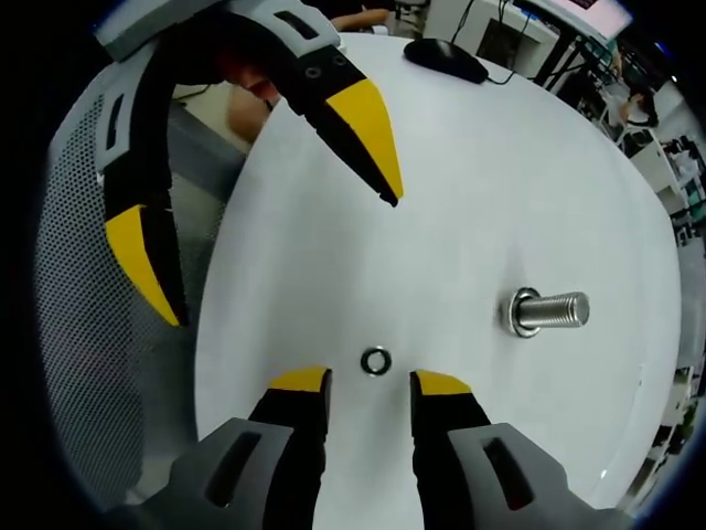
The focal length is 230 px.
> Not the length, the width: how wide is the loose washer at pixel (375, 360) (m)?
0.019
